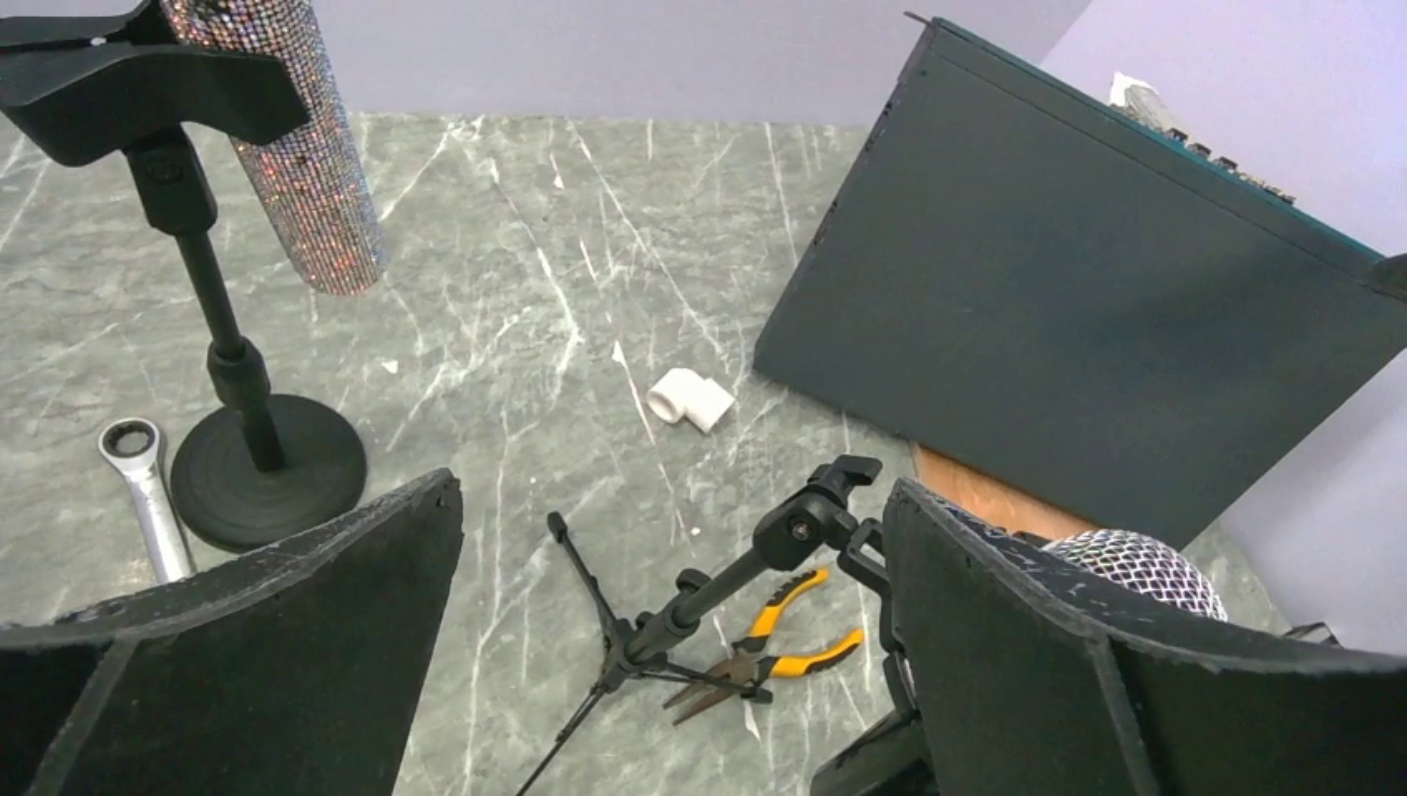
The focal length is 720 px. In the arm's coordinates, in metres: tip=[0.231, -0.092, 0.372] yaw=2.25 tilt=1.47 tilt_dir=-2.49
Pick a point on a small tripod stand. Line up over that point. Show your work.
Small tripod stand: pixel (808, 523)
Going straight down, the gripper lands at: (490, 734)
Gap right in the picture: about 0.067 m
Gap up in the picture: about 0.029 m
Picture right, in the arm's axes = (cos(yaw), sin(yaw)) = (cos(2.25), sin(2.25)) = (-0.628, 0.778)
Picture up, in the arm's axes = (-sin(yaw), cos(yaw)) = (-0.778, -0.628)
Move = gap right * picture right + gap up * picture up = 0.067 * (-0.628, 0.778) + 0.029 * (-0.778, -0.628) = (-0.065, 0.034) m
Target = tip + move = (0.231, -0.092) + (-0.065, 0.034) = (0.166, -0.058) m
Distance to move = sqrt((-0.065)^2 + 0.034^2) = 0.073 m
Lined up before moving (within 0.02 m)? 0.073 >= 0.02, so no
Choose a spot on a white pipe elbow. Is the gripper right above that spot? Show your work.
White pipe elbow: pixel (686, 397)
Going straight down, the gripper lands at: (490, 734)
Gap right in the picture: about 0.107 m
Gap up in the picture: about 0.250 m
Picture right, in the arm's axes = (cos(yaw), sin(yaw)) = (cos(2.25), sin(2.25)) = (-0.628, 0.778)
Picture up, in the arm's axes = (-sin(yaw), cos(yaw)) = (-0.778, -0.628)
Move = gap right * picture right + gap up * picture up = 0.107 * (-0.628, 0.778) + 0.250 * (-0.778, -0.628) = (-0.262, -0.074) m
Target = tip + move = (0.231, -0.092) + (-0.262, -0.074) = (-0.031, -0.166) m
Distance to move = sqrt((-0.262)^2 + (-0.074)^2) = 0.272 m
Lined up (within 0.02 m)? 0.272 >= 0.02, so no
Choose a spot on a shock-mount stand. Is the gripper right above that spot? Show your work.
Shock-mount stand: pixel (105, 83)
Going straight down, the gripper lands at: (490, 734)
Gap right in the picture: about -0.167 m
Gap up in the picture: about 0.126 m
Picture right, in the arm's axes = (cos(yaw), sin(yaw)) = (cos(2.25), sin(2.25)) = (-0.628, 0.778)
Picture up, in the arm's axes = (-sin(yaw), cos(yaw)) = (-0.778, -0.628)
Move = gap right * picture right + gap up * picture up = -0.167 * (-0.628, 0.778) + 0.126 * (-0.778, -0.628) = (0.007, -0.209) m
Target = tip + move = (0.231, -0.092) + (0.007, -0.209) = (0.238, -0.301) m
Distance to move = sqrt(0.007^2 + (-0.209)^2) = 0.209 m
Lined up (within 0.02 m)? 0.209 >= 0.02, so no
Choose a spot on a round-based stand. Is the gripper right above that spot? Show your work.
Round-based stand: pixel (246, 506)
Going straight down, the gripper lands at: (490, 734)
Gap right in the picture: about -0.169 m
Gap up in the picture: about 0.115 m
Picture right, in the arm's axes = (cos(yaw), sin(yaw)) = (cos(2.25), sin(2.25)) = (-0.628, 0.778)
Picture up, in the arm's axes = (-sin(yaw), cos(yaw)) = (-0.778, -0.628)
Move = gap right * picture right + gap up * picture up = -0.169 * (-0.628, 0.778) + 0.115 * (-0.778, -0.628) = (0.017, -0.204) m
Target = tip + move = (0.231, -0.092) + (0.017, -0.204) = (0.248, -0.296) m
Distance to move = sqrt(0.017^2 + (-0.204)^2) = 0.205 m
Lined up (within 0.02 m)? 0.205 >= 0.02, so no
